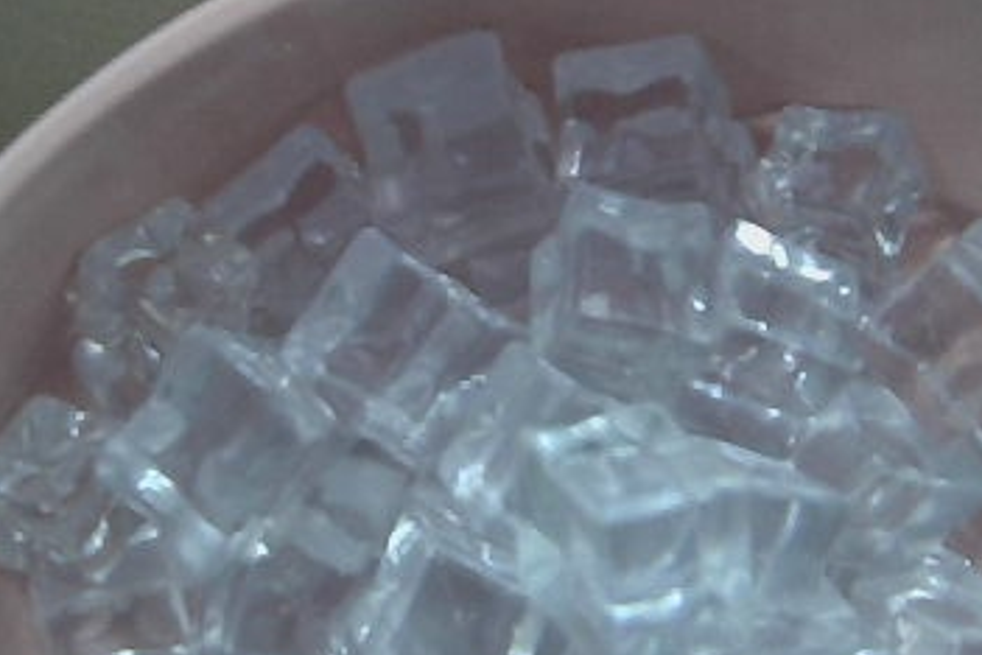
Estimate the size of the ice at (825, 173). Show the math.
Real size ≈ 2.3 cm
Edge pixels: (770, 147), (914, 215)
Size in the image = sqrt((914 - 770)^2 + (215 - 147)^2) = 159 px
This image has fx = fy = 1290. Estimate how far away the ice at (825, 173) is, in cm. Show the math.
Depth = focal length * real size / size in the image = 1290 * 2.3 / 159 = 18.7 cm
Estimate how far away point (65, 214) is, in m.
0.149
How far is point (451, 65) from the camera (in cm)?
17.8
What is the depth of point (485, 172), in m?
0.180
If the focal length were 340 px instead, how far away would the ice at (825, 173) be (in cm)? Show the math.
Depth = focal length * real size / size in the image = 340 * 2.3 / 159 = 4.9 cm
